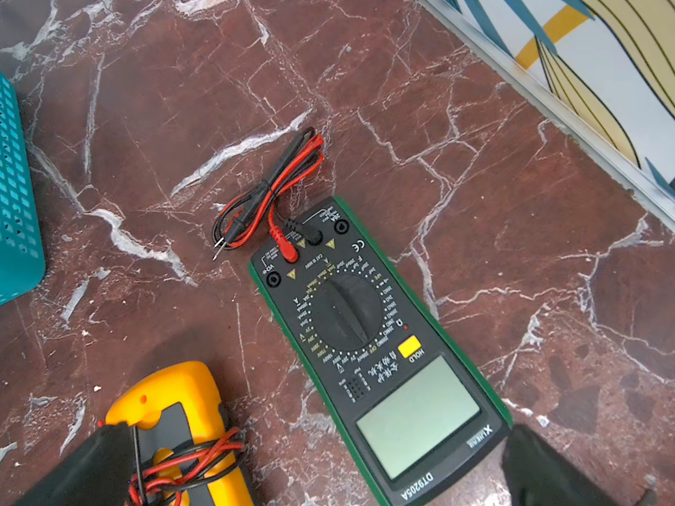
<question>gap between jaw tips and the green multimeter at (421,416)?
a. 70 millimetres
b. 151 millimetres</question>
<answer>b</answer>
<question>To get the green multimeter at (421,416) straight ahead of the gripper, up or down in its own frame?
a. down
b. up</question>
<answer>a</answer>
